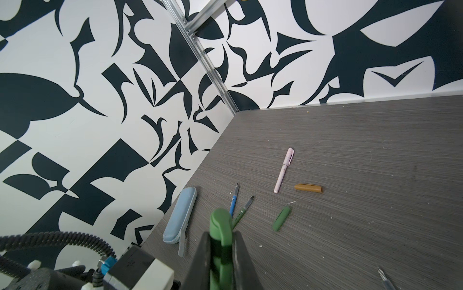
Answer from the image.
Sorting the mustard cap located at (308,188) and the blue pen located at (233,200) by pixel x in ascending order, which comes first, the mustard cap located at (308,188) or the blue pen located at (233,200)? The blue pen.
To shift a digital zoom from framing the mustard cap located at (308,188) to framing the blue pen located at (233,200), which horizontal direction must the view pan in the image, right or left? Left.
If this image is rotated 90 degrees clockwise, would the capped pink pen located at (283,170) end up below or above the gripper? Below.
